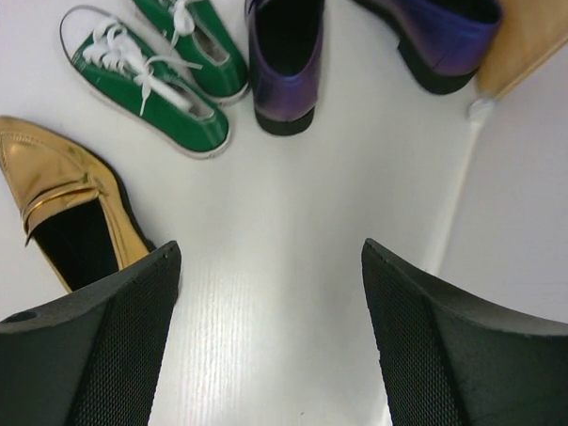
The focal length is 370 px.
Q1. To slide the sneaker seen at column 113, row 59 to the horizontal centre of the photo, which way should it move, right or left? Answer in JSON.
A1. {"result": "right"}

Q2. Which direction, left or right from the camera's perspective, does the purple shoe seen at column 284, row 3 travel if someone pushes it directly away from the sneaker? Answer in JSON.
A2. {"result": "right"}

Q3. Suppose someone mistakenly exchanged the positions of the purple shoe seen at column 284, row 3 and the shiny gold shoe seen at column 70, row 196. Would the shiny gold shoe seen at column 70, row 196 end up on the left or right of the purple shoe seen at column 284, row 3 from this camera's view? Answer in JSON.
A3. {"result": "right"}

